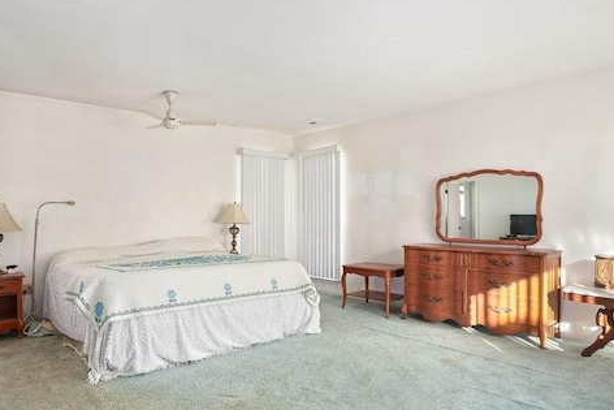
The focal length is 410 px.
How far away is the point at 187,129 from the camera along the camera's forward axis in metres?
5.55

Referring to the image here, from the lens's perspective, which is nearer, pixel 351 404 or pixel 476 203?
pixel 351 404

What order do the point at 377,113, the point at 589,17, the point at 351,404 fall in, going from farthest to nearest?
1. the point at 377,113
2. the point at 589,17
3. the point at 351,404

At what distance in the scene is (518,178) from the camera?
440 cm

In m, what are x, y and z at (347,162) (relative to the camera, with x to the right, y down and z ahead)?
(0.57, -0.61, 6.06)

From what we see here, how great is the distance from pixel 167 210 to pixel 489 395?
4.13 m

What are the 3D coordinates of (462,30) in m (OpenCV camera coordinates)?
(1.08, -1.22, 3.05)

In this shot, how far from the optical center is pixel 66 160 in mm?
4478

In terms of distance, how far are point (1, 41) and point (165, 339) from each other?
252 centimetres

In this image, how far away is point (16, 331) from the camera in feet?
12.3

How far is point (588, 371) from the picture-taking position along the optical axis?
3.10 meters

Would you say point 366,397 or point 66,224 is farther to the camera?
point 66,224

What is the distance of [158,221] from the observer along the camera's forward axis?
519cm

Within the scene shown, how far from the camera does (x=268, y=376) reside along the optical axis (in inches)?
113

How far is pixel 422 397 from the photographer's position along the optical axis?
259 cm

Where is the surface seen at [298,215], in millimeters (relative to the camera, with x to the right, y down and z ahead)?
(-157, 177, 6738)

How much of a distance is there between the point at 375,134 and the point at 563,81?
7.18 feet

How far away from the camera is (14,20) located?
103 inches

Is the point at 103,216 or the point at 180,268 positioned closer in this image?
the point at 180,268

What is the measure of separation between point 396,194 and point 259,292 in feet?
8.39

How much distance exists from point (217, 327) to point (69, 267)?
1553 mm

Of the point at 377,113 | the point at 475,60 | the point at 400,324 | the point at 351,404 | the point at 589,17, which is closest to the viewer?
the point at 351,404

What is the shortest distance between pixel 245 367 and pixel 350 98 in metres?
3.09
